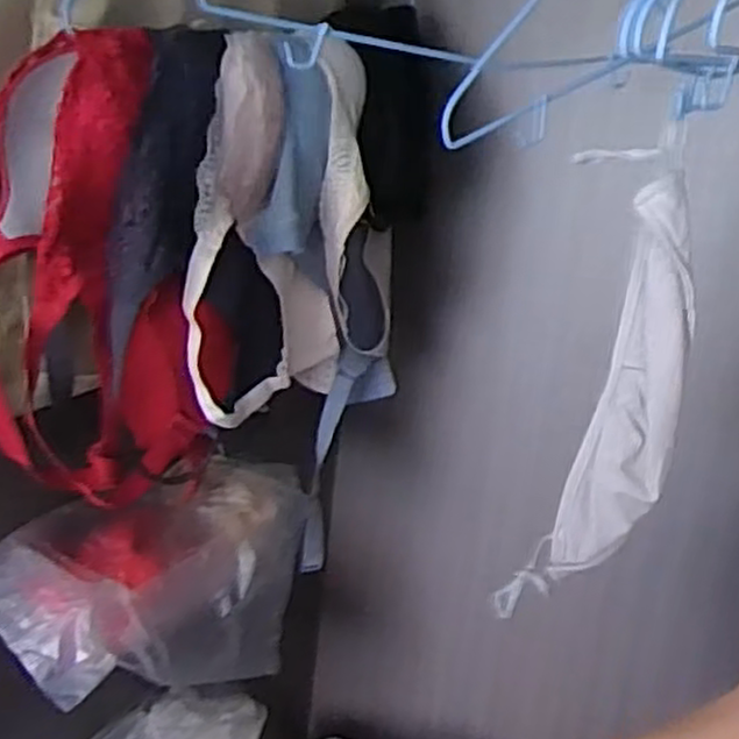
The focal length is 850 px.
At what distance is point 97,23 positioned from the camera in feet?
1.79

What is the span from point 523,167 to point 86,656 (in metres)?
0.57

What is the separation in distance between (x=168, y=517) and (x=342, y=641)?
49.5 centimetres

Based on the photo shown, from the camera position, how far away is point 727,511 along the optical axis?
0.85 metres

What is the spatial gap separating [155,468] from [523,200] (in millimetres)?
446

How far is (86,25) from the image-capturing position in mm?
539

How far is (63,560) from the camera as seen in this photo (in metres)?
0.66

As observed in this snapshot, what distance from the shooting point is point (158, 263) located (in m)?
0.56

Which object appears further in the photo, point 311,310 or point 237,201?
point 311,310

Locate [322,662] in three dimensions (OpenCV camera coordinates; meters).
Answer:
(-0.060, 0.386, 1.144)

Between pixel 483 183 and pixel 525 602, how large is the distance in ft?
1.60

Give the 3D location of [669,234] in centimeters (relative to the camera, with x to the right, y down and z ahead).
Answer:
(15.0, -6.8, 41.7)

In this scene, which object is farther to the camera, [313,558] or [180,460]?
[313,558]

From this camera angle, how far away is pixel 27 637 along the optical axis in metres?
0.60

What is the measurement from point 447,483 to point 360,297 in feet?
1.19

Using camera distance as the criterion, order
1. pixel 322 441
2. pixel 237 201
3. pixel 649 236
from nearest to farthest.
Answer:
pixel 649 236, pixel 237 201, pixel 322 441

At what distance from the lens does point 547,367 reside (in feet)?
3.13

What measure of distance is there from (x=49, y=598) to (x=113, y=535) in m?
0.09

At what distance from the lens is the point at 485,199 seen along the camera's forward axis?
86.2 cm

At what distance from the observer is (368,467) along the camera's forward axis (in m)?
1.07

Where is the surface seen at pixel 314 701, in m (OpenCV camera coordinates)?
(-0.071, 0.437, 1.147)

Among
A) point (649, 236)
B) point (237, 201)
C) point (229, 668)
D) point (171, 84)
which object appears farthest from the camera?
point (229, 668)

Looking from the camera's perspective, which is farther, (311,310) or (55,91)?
(311,310)
